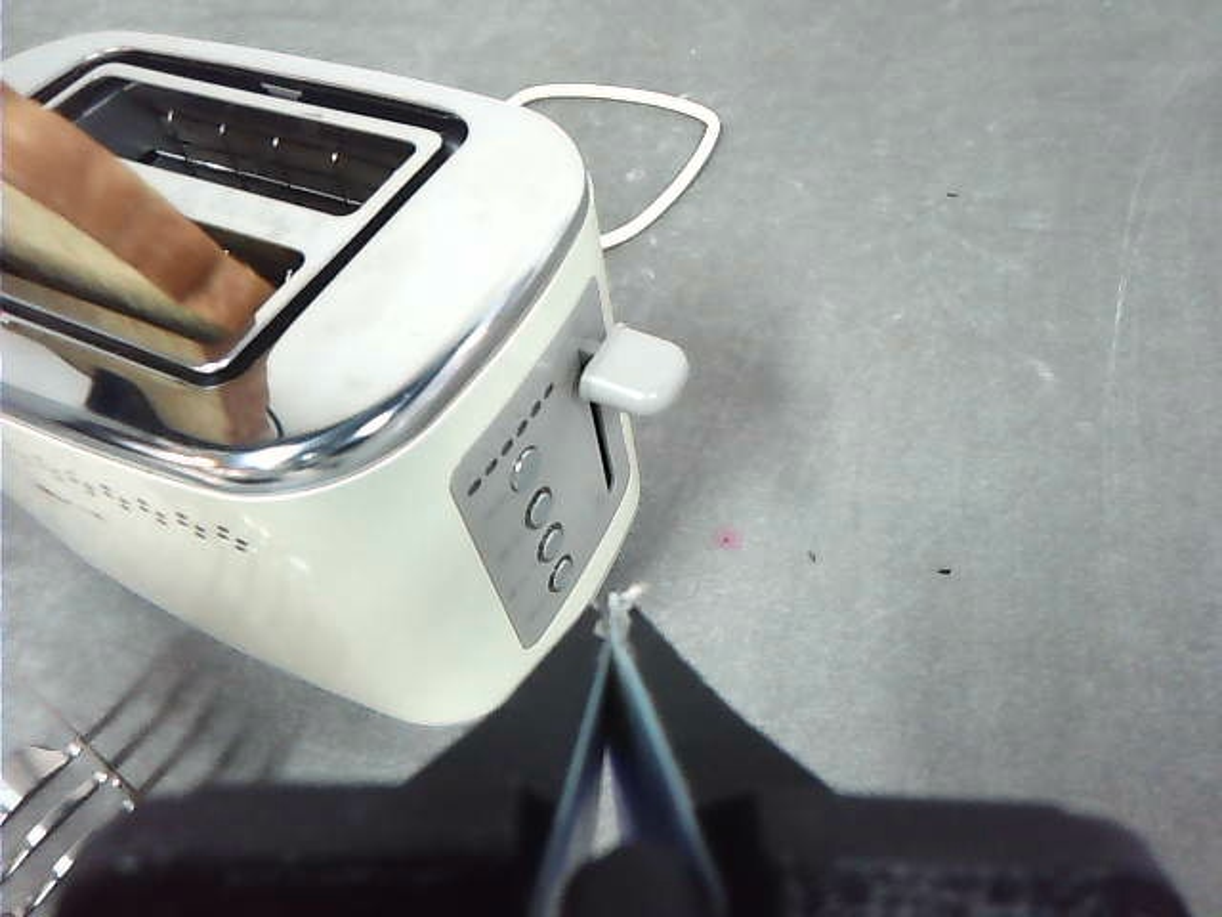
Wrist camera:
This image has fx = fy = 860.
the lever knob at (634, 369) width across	1.2in
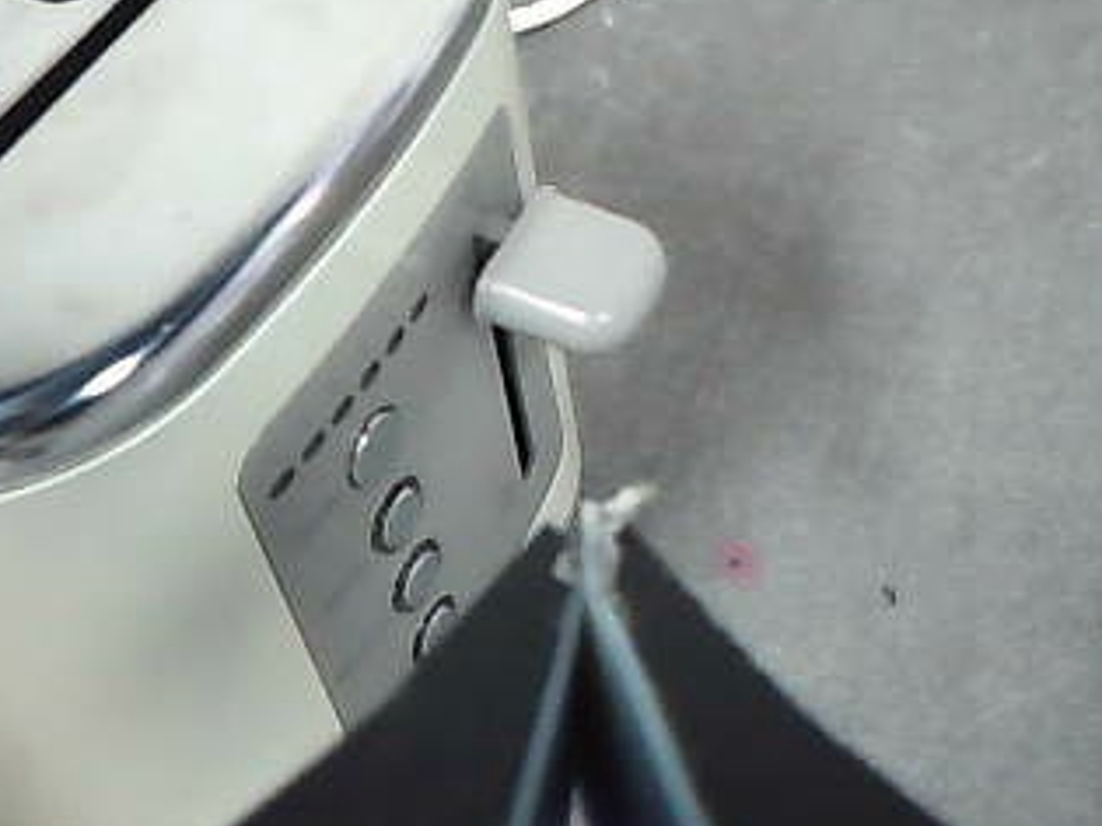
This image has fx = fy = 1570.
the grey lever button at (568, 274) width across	1.1in
